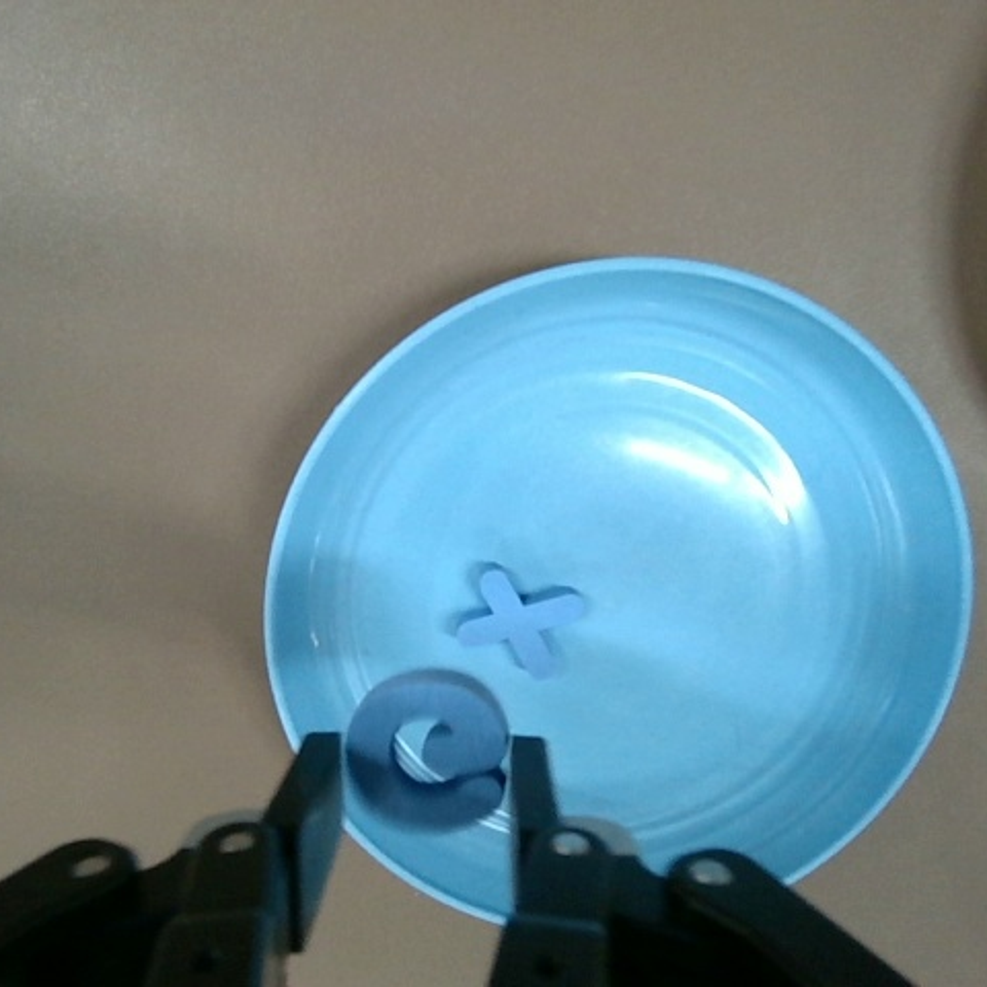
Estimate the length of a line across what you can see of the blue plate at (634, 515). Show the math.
True span ≈ 19.4 cm
Opposite edges: (267, 626), (967, 534)
Span in the image = √((967 - 267)² + (626 - 534)²) = 706 px
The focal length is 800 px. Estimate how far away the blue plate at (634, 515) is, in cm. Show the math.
Distance from the camera = focal length × true span / span in the image = 800 × 19.4 / 706 = 22.0 cm
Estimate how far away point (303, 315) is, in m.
0.222
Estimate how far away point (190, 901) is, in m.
0.106
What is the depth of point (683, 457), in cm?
23.3
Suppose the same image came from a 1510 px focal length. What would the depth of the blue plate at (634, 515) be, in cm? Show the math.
Distance from the camera = focal length × true span / span in the image = 1510 × 19.4 / 706 = 41.5 cm
